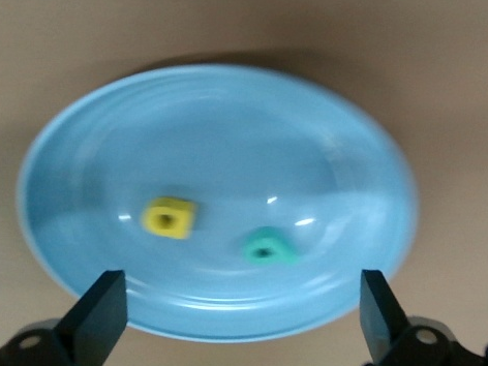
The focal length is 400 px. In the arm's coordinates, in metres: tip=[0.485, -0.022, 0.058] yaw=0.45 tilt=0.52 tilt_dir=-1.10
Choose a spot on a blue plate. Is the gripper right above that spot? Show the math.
Blue plate: at (293, 189)
Where the gripper would land: (248, 178)
Error right in the image ≈ 0.024 m
Error up in the image ≈ -0.008 m
Image right, in the arm's axes = (cos(yaw), sin(yaw)) = (cos(0.45), sin(0.45)) = (0.900, 0.435)
Image up, in the arm's axes = (-sin(yaw), cos(yaw)) = (-0.435, 0.900)
Move = error right * image right + error up * image up = 0.024 * (0.900, 0.435) + (-0.008) * (-0.435, 0.900) = (0.025, 0.003) m
Goal = tip + move = (0.485, -0.022) + (0.025, 0.003) = (0.510, -0.019) m
Distance to move = sqrt(0.025^2 + 0.003^2) = 0.025 m
Lined up (within 0.02 m)? 0.025 >= 0.02, so no
